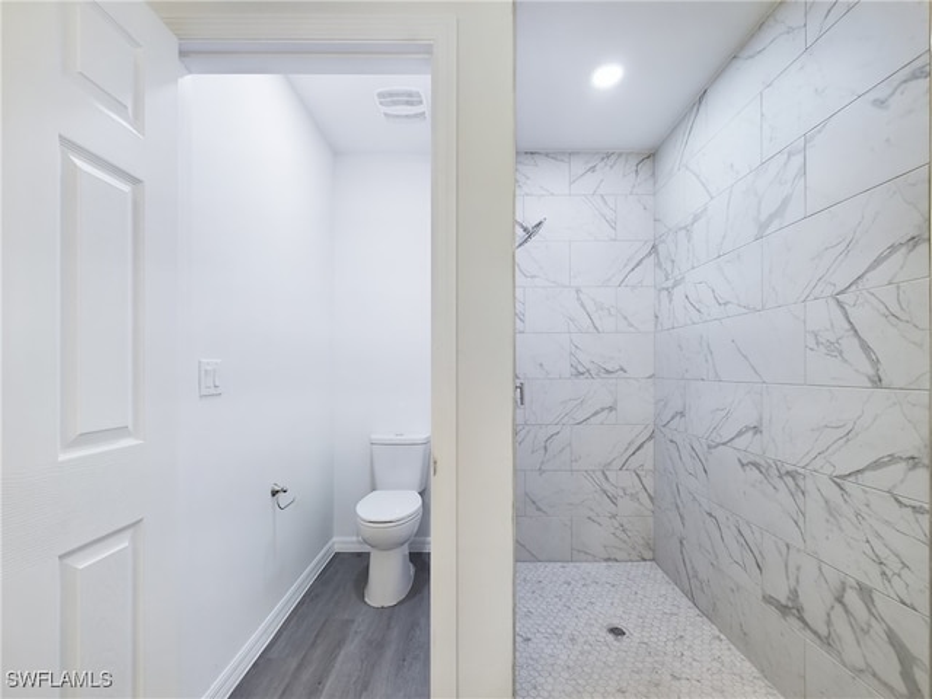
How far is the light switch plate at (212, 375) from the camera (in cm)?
145.6
